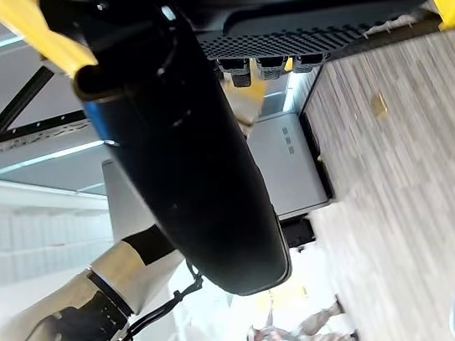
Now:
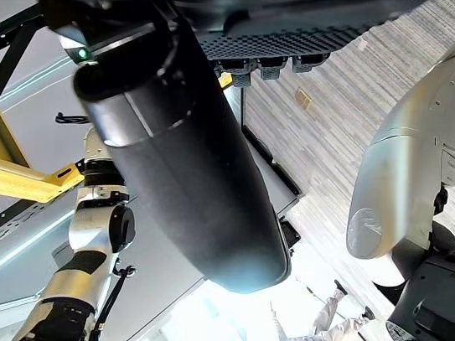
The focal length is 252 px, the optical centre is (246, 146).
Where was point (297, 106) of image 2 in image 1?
[369, 111]
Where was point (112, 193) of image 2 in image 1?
hidden
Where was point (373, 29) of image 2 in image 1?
out of view
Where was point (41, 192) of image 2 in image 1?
hidden
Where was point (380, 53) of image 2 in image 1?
out of view
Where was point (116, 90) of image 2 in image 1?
on the gripper
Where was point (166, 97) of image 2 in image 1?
on the gripper
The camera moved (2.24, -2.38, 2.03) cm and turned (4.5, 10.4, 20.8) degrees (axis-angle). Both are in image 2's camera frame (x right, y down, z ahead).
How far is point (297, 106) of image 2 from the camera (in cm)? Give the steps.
Same point in image 1: (369, 111)
Lens distortion: small
Corrected for the turn = (369, 111) rotated by (-4.5, -10.4, -20.8) degrees = (301, 102)
Shift in x = 301 - 297 = 4 px, too small to triangulate
Depth by eye ~ 152.4 cm
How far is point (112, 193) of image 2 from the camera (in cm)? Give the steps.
Same point in image 1: hidden, so can't triangulate
Depth by eye ~ 40.5 cm
